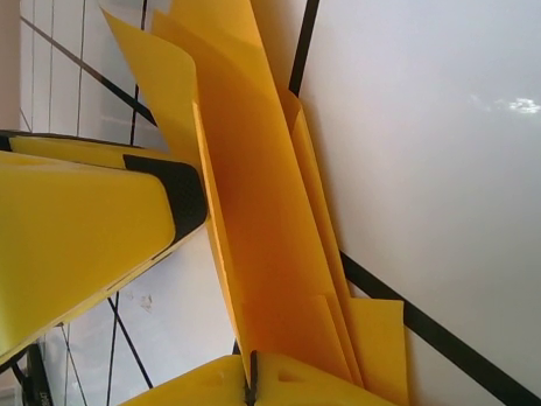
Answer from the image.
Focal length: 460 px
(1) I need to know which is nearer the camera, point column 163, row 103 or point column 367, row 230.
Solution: Looks like point column 367, row 230.
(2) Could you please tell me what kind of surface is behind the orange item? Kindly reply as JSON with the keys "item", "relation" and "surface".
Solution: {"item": "orange item", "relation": "in front of", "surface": "shiny white surface with black lines"}
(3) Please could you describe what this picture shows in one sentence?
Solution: The picture shows a folded orange sheet-like object by the yellow and black jaws of a gripper, with a shiny white surface marked with black lines behind it.
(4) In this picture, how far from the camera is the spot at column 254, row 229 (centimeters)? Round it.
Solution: It's 10 centimeters away.
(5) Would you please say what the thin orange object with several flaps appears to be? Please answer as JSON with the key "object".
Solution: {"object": "folded sheet of paper or thin card"}
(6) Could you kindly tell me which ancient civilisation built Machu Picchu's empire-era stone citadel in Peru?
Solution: The Inca civilisation built Machu Picchu.
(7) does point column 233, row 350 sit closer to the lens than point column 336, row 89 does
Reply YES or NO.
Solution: NO.
